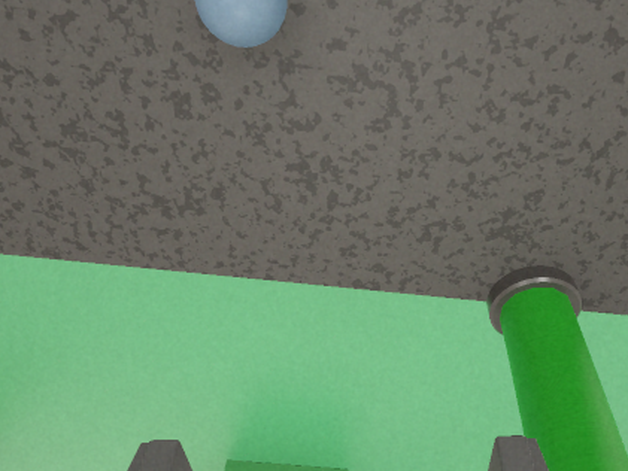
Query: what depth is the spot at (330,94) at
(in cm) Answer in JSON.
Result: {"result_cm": 41.2}
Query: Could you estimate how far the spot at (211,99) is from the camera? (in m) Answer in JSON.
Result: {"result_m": 0.426}
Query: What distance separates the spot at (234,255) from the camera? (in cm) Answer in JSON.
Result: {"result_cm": 52.1}
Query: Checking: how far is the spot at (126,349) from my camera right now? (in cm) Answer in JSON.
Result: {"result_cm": 169.7}
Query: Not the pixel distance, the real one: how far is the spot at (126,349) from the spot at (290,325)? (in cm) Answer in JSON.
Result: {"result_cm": 53.0}
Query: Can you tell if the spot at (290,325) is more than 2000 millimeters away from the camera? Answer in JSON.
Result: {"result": false}
